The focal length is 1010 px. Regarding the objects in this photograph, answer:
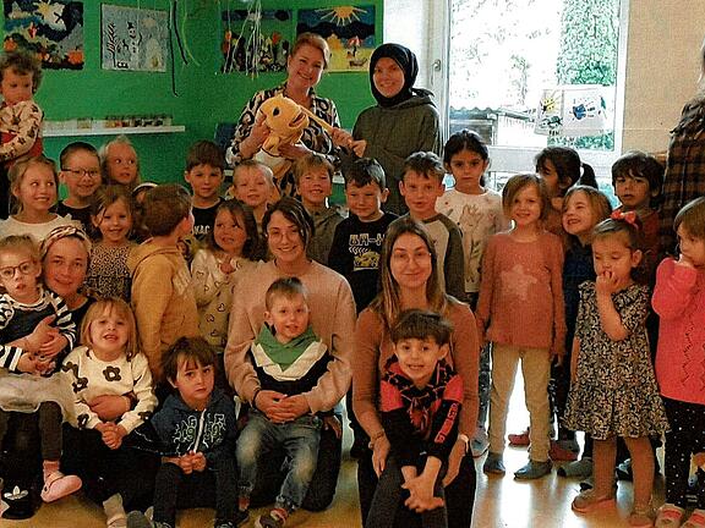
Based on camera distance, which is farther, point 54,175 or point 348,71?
point 348,71

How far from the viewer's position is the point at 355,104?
5.71 metres

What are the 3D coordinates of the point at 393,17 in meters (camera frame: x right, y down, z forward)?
(0.22, -1.34, 5.49)

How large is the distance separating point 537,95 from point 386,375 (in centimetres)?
300

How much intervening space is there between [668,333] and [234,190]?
1.63 meters

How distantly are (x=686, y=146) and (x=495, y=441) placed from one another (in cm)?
119

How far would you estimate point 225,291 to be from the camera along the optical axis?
11.4ft

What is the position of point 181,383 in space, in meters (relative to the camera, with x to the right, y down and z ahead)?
(-0.52, 0.37, 3.11)

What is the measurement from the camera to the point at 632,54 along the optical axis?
183 inches

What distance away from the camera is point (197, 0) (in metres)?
6.03

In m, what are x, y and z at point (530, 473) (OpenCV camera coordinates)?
(0.61, 0.72, 3.43)

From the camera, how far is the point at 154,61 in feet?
19.3

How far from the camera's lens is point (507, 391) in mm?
3460

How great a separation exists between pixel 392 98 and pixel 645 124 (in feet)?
4.64

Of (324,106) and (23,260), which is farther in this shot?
(324,106)

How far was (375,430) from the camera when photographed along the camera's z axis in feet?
8.98

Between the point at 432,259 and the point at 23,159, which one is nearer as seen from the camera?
the point at 432,259

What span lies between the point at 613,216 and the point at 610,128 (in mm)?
2048

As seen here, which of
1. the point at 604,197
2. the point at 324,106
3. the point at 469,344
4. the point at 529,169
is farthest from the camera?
the point at 529,169

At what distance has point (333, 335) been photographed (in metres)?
3.27

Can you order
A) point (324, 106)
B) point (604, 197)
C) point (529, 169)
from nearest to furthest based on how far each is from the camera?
point (604, 197) → point (324, 106) → point (529, 169)

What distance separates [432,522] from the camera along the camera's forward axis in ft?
8.56

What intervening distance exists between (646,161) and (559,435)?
1.05 meters
